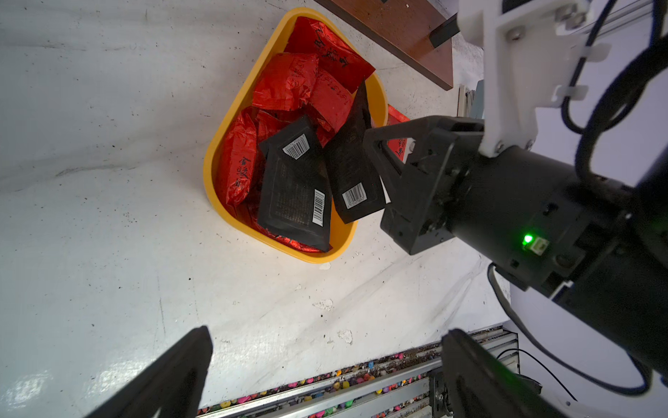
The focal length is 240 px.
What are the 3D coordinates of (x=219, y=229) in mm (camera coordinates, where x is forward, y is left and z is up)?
(247, 119, -20)

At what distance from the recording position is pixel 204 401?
0.229 m

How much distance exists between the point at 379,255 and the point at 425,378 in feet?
0.755

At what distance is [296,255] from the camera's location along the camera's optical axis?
0.226m

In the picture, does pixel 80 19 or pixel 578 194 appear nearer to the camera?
pixel 578 194

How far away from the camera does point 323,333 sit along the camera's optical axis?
31.2cm

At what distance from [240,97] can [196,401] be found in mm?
198

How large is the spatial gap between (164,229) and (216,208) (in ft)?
0.244

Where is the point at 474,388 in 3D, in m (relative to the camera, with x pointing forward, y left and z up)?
(0.078, -0.044, -0.053)

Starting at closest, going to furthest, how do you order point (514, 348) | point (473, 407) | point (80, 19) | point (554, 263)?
point (473, 407) < point (554, 263) < point (80, 19) < point (514, 348)

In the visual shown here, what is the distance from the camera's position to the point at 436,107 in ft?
1.722

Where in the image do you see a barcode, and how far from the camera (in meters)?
(318, 208), 0.256 meters

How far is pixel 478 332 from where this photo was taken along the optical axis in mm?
564

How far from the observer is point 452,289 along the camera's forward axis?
19.83 inches

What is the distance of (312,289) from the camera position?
30.7cm

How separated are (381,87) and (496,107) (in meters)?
0.225

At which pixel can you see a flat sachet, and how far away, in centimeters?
(354, 169), 23.4 centimeters

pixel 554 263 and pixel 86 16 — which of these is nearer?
pixel 554 263

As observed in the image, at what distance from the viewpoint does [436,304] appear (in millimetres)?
466
